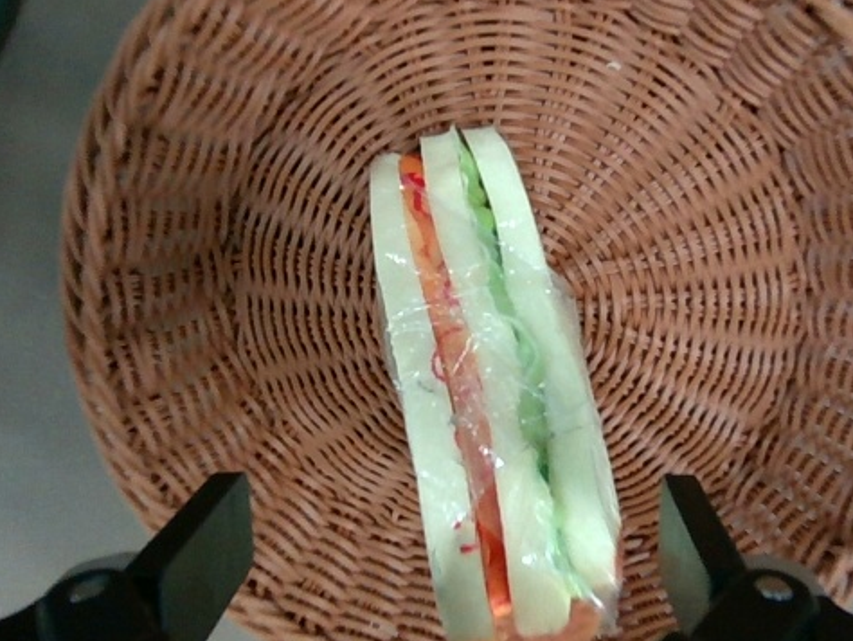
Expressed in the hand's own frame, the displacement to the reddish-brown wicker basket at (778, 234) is 4.2 in to the right, 1.9 in up and 3.6 in forward.
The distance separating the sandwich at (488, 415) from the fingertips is 0.8 in.
